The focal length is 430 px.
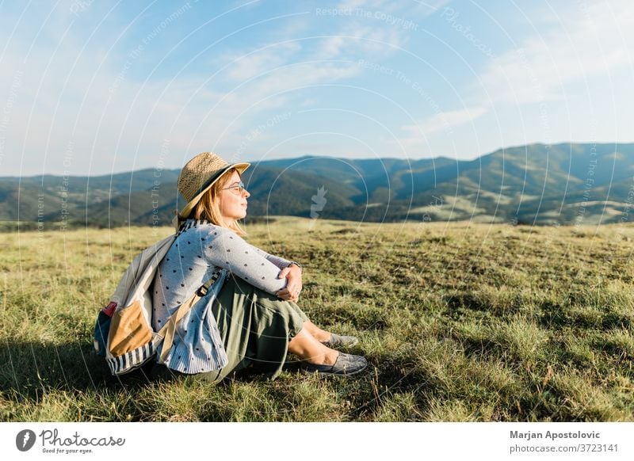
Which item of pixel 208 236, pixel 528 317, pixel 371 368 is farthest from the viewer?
pixel 528 317

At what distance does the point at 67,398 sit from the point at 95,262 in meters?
7.22

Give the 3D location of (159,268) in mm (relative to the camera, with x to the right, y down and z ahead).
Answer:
(-1260, 301, 3420)

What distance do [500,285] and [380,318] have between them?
7.27 feet

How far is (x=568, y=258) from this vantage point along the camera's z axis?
7723 millimetres

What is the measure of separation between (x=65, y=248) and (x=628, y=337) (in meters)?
12.7

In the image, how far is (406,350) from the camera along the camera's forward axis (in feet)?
13.8

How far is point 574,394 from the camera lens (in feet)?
11.0

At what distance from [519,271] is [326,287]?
3.20m

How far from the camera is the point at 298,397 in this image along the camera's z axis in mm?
3572

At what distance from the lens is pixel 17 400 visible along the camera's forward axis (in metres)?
3.63

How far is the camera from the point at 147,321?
3367mm

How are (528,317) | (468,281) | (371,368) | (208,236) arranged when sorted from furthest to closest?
(468,281) → (528,317) → (371,368) → (208,236)

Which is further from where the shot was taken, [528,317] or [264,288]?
[528,317]

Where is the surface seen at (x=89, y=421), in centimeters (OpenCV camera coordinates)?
(-182, 153, 342)

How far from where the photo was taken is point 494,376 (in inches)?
142

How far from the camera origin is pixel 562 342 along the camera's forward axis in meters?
4.34

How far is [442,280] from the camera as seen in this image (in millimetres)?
6820

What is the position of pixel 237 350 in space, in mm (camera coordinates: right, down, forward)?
(-668, 1008, 3584)

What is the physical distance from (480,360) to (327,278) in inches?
148

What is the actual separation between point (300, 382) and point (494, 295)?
3193 millimetres

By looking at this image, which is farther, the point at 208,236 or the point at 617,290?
the point at 617,290

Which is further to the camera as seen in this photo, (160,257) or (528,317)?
(528,317)
